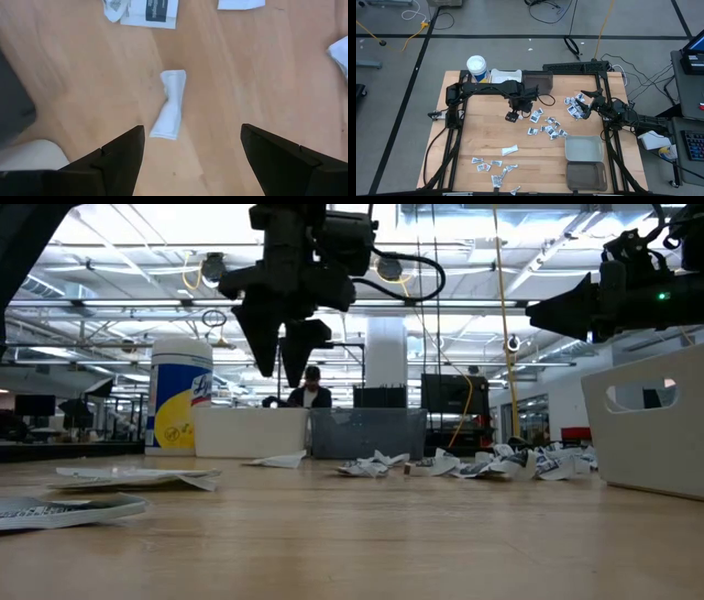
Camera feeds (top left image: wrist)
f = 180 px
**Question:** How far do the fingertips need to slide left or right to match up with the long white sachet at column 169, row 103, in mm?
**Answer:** 17 to the left

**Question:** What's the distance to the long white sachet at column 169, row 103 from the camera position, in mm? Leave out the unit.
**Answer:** 202

